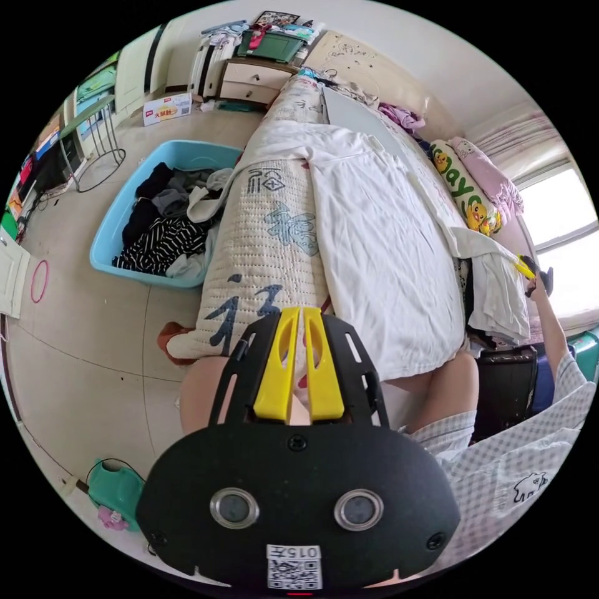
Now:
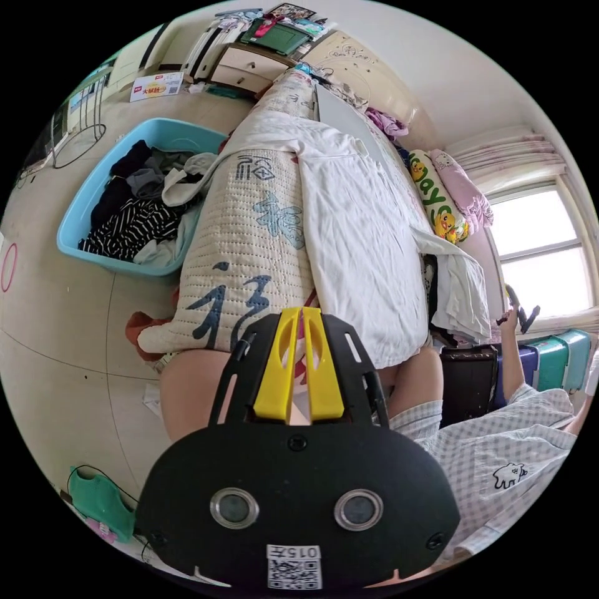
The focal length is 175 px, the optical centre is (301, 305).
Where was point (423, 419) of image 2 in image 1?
[454, 432]
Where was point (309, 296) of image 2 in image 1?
[323, 303]
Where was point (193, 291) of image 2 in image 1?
[210, 302]
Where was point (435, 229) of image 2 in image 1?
[467, 222]
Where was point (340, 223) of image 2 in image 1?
[357, 224]
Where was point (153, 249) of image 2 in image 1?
[183, 263]
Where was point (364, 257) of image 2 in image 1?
[385, 258]
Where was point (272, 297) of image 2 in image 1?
[284, 305]
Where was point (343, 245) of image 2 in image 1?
[360, 247]
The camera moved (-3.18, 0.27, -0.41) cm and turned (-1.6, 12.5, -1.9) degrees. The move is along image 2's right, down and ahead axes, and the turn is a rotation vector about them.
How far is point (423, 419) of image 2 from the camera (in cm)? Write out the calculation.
Match in image 1: (454, 432)
Lens distortion: too large to triangulate
Estimated depth ≈ 37.7 cm
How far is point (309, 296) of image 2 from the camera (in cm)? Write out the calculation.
Match in image 1: (323, 303)
Lens distortion: small
With the camera's turn undone = (323, 303) rotated by (1.6, -12.5, 1.9) degrees = (285, 298)
Shift in x = 285 − 309 = -24 px
Pixels from centre = 285 − 301 = -16 px
Depth = (focal length × move right − pixels from centre × move ahead) ÷ shift = (175 × (-3.18) − (-16) × (-0.41)) ÷ (-24) = (-556.5 − 6.56) ÷ (-24) = -563.06 ÷ (-24) = 23.5 cm
